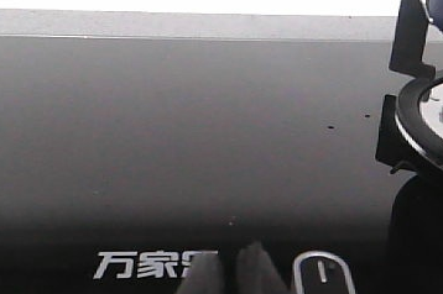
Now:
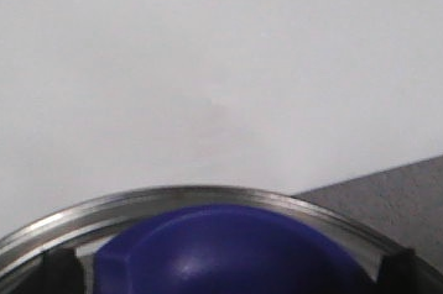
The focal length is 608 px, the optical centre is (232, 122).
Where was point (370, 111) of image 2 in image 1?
out of view
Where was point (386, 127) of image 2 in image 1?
out of view
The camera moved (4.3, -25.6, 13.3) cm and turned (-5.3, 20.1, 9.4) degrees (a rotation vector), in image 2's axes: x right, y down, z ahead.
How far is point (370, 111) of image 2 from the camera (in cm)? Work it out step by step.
Same point in image 1: out of view, so can't triangulate
Depth by eye ≈ 51.0 cm
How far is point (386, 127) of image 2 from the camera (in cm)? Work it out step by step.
Same point in image 1: out of view, so can't triangulate
Depth by eye ≈ 53.0 cm
